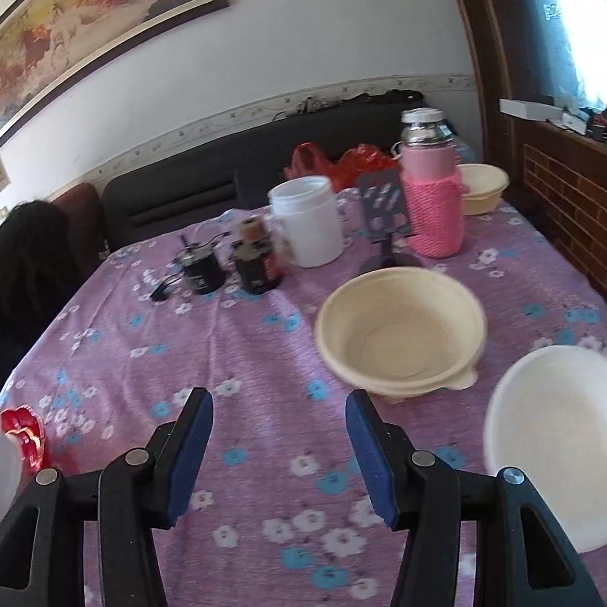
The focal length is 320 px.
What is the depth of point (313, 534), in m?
0.18
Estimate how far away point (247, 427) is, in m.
0.27
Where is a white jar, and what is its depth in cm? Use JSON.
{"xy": [304, 207], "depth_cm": 38.4}
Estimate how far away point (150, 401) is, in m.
0.32
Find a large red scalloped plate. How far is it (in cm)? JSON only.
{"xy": [21, 421], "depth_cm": 28.9}
